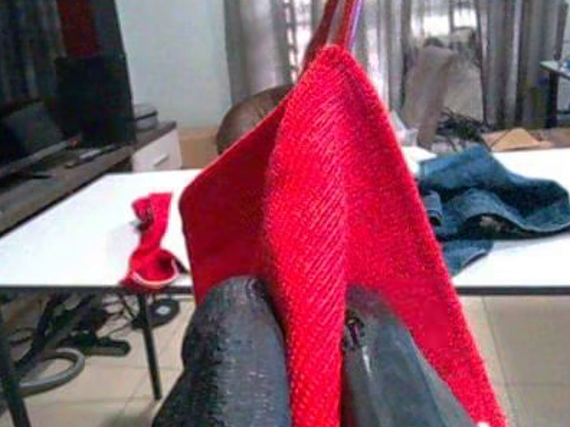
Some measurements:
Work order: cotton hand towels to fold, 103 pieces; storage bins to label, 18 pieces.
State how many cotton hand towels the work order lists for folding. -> 103 pieces
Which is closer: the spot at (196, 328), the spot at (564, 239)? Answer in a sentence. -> Of the spot at (196, 328) and the spot at (564, 239), nearest the camera position is the spot at (196, 328).
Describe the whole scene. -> A gripper with dark fingers holds up red fabric in front of a white table in an indoor room. A smaller red item lies on the left of the table and a crumpled blue denim item lies on the right. Behind it are curtains, and a dark cabinet with a screen stands to the left.
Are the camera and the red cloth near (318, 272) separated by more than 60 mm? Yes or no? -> yes
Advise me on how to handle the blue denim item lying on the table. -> Grasp it by an edge, lift it slowly to let the folds fall open, then lay it flat and smooth it out.
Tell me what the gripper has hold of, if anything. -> The gripper is holding a piece of red textured fabric between its dark fingers.
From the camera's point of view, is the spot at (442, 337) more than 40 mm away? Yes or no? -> yes
